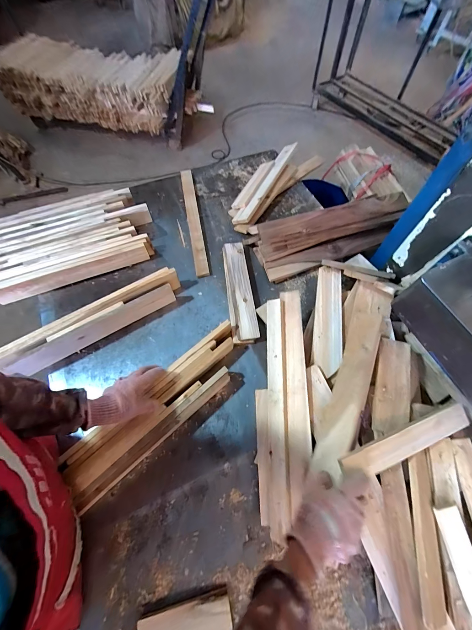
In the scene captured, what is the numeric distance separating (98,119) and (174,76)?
2.759ft

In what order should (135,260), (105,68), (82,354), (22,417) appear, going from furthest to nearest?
1. (105,68)
2. (135,260)
3. (82,354)
4. (22,417)

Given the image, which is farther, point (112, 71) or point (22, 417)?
point (112, 71)

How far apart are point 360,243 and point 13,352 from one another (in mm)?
1004

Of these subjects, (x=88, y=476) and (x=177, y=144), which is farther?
(x=177, y=144)

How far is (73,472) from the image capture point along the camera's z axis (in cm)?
54.1

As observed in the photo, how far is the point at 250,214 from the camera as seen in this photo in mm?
863

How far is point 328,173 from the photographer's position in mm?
1242

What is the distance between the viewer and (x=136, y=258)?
0.821 metres

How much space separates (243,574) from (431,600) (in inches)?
12.75

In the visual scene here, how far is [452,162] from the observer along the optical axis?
0.509 metres

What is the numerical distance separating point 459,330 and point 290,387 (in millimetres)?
347

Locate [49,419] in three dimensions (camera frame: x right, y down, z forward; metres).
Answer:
(-0.300, 0.168, 0.435)

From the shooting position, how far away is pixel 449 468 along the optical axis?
50.0 centimetres

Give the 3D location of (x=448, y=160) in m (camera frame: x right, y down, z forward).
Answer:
(0.456, -0.332, 0.517)

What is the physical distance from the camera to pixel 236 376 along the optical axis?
0.681 m

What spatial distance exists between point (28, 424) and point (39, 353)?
0.959ft

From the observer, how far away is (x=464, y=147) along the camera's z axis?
1.578 feet

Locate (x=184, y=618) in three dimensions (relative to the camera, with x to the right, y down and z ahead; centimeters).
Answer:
(-9.1, 55.0, 48.1)

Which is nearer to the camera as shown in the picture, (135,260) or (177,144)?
(135,260)

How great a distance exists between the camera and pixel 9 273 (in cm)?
75.6

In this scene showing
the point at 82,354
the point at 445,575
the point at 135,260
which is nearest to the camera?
the point at 445,575

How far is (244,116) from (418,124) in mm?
1462
